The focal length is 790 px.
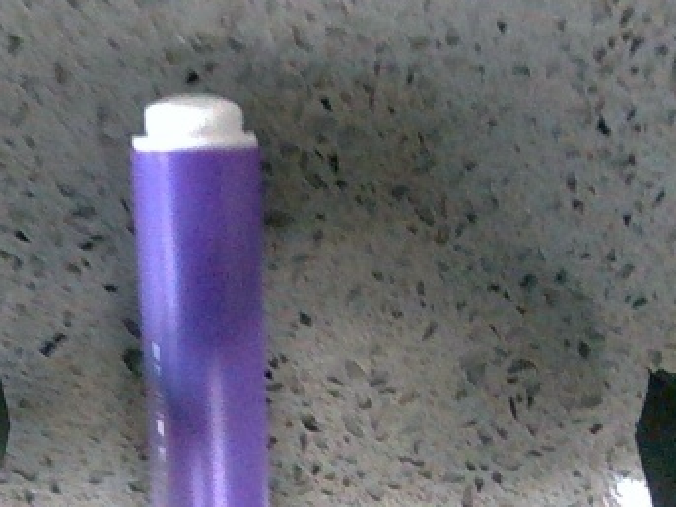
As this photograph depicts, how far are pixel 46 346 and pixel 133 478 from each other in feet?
0.07

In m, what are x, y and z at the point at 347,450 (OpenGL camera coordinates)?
(0.001, -0.027, -0.111)

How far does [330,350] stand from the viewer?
108 mm

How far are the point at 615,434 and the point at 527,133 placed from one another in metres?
0.04

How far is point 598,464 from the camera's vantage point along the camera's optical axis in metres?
0.12

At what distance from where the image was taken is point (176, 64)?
10.0cm

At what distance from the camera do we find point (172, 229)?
0.09 meters

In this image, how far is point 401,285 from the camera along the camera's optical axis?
0.11 metres

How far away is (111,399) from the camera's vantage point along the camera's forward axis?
4.12 inches

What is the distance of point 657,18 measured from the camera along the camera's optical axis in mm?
109

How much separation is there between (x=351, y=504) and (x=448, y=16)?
6.8 cm

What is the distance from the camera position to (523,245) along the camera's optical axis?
110mm

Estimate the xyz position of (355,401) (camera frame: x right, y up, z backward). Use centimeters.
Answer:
(0.2, -2.0, -11.0)

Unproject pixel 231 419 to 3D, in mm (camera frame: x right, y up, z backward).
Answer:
(-13, -20, -96)

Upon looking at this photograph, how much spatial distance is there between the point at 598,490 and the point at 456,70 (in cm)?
6.2

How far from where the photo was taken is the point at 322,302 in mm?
107

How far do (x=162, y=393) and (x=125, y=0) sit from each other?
1.97 inches

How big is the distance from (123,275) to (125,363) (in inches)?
0.48

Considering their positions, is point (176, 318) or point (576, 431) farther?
point (576, 431)
